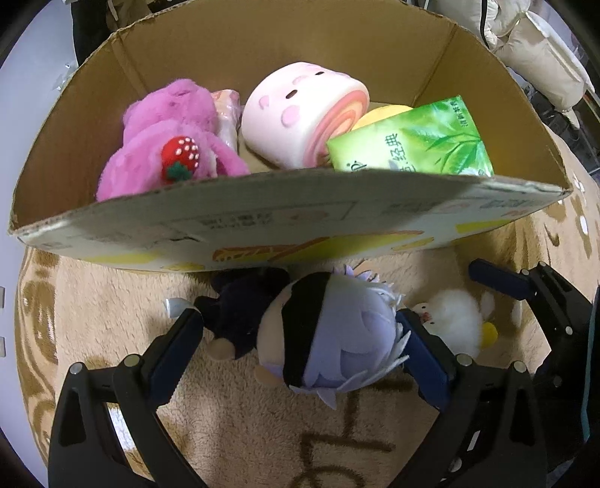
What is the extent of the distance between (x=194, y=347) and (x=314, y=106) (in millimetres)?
127

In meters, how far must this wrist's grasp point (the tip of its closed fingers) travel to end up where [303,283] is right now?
0.040

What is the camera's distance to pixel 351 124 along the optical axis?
0.392 feet

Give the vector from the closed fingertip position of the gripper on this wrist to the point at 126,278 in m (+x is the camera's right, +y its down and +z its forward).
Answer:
(-0.121, -0.011, 0.001)

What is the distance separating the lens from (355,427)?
11.0cm

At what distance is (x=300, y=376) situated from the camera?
2.90 inches

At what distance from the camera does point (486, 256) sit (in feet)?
0.468

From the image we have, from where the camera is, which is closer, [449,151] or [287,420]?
[449,151]

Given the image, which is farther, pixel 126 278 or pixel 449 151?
pixel 126 278

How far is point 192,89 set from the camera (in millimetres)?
87

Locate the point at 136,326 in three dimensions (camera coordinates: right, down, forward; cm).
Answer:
(-11.0, 5.6, 12.3)

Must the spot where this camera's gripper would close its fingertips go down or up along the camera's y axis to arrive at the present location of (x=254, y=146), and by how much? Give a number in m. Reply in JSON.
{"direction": "up", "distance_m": 0.093}

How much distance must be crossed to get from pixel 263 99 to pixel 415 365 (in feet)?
0.484

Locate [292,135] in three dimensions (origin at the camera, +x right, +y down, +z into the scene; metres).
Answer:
(-0.002, -0.054, 0.105)

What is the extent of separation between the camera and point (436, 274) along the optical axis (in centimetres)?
13.8

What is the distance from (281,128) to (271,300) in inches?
3.34

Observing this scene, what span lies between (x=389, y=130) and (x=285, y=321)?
0.289 ft

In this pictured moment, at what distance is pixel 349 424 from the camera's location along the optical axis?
4.35 inches

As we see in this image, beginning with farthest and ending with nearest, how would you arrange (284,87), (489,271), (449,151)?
(489,271)
(284,87)
(449,151)

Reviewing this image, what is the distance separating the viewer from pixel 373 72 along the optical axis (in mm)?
134

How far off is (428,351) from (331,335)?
0.127 feet

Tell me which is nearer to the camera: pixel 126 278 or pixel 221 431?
pixel 221 431

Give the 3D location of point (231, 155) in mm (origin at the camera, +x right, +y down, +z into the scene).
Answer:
(-32, -43, 102)

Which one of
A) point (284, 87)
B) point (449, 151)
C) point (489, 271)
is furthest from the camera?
point (489, 271)

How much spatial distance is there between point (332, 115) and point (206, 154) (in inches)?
2.59

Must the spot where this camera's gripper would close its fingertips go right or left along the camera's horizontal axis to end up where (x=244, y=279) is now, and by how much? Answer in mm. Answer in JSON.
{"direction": "left", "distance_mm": 26}

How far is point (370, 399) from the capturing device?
11.6cm
